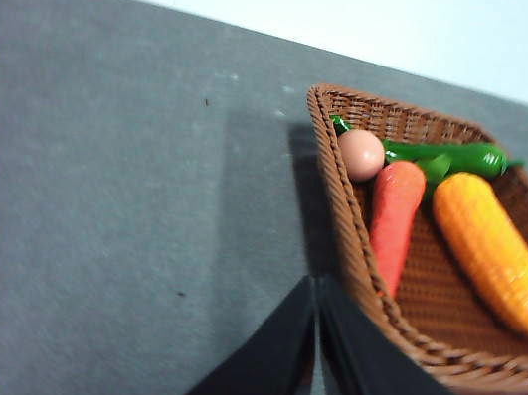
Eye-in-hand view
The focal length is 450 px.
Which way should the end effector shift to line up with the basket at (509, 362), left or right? right
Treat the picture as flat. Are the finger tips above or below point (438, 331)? above
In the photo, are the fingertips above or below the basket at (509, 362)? above
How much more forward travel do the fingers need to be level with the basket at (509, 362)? 6.0 centimeters
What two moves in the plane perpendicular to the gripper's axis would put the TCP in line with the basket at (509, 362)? 8.7 centimeters right, then 8.1 centimeters down
